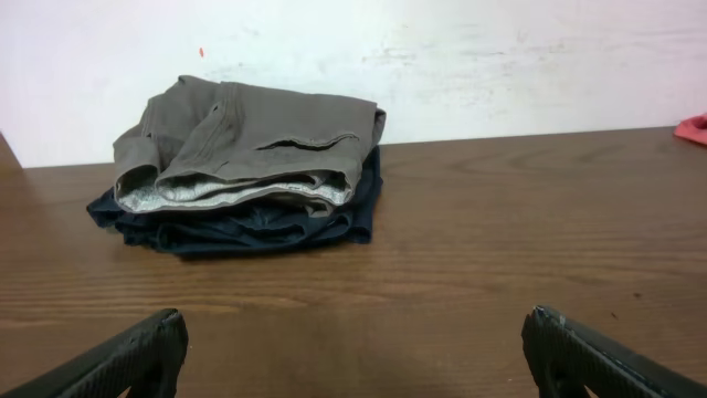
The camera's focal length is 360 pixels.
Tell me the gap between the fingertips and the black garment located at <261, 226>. 0.271 m.
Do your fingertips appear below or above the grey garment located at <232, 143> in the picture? Below.
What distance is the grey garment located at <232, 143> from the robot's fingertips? 0.369 m.
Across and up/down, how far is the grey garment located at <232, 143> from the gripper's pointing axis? Left 0.146 m, then down 0.053 m.
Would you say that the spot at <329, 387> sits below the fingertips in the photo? Yes.
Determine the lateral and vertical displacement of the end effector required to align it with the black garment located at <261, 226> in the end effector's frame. Left 0.093 m, then down 0.105 m.
